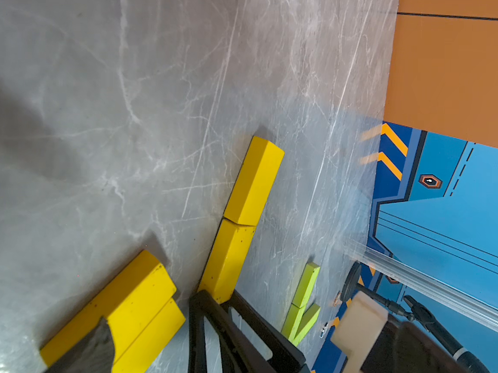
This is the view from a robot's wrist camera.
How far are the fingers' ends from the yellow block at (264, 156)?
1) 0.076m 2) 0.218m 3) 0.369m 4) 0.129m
4) 0.129m
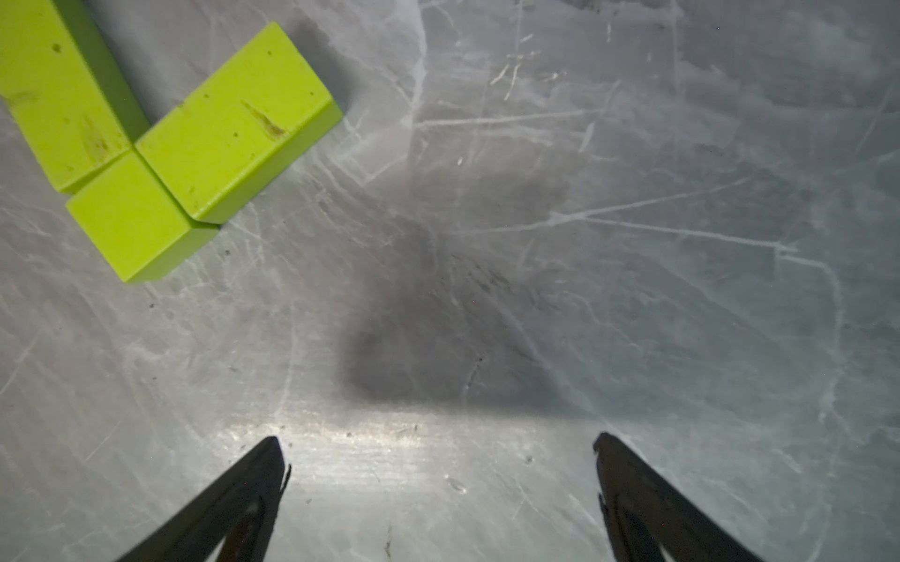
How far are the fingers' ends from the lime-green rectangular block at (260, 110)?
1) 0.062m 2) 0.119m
2) 0.119m
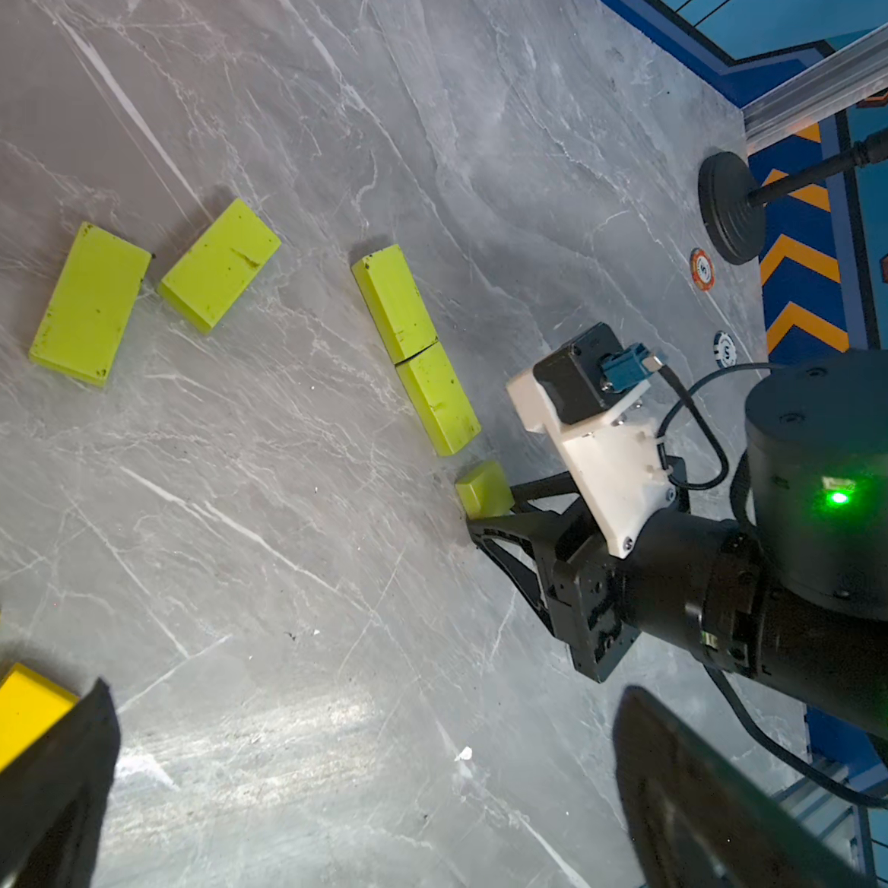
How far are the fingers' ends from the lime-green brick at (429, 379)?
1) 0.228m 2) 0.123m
1) 0.228m
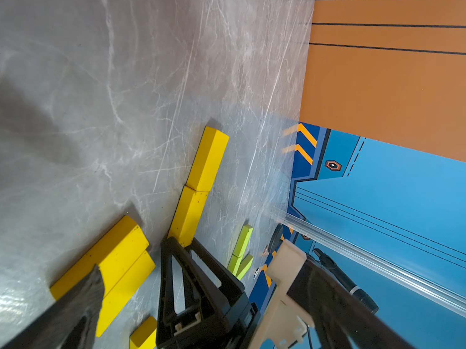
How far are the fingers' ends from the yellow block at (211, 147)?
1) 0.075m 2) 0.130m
2) 0.130m
